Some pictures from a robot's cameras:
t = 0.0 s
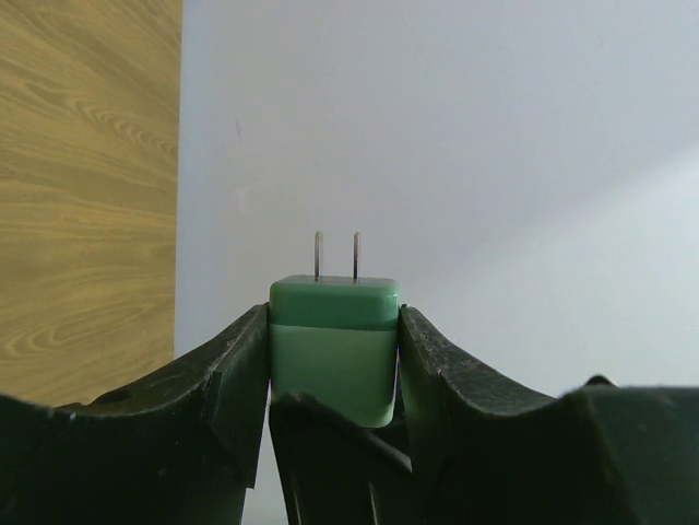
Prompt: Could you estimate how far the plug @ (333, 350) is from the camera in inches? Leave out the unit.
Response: 5.1

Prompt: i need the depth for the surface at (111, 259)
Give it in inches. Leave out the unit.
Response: 18.3

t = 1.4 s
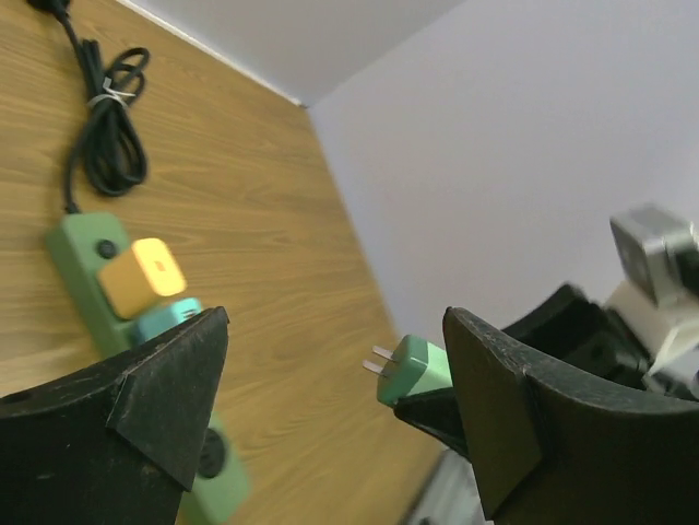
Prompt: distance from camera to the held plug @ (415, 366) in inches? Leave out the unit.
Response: 9.3

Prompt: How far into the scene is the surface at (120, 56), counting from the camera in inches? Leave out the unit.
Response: 16.4

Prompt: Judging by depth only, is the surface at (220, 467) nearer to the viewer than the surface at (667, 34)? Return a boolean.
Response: true

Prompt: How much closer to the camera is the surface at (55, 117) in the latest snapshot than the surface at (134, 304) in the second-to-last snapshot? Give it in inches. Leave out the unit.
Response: 6.2

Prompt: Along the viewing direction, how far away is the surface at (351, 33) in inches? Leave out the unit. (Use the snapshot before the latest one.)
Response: 25.4

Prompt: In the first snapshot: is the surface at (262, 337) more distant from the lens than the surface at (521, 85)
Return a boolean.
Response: false

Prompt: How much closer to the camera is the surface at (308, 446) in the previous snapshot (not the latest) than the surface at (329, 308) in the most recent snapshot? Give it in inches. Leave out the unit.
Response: 19.9

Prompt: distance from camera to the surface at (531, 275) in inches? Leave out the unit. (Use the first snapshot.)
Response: 25.7

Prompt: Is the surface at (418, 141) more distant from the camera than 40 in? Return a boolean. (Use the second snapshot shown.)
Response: false

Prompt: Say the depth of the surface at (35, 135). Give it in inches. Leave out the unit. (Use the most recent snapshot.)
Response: 13.2

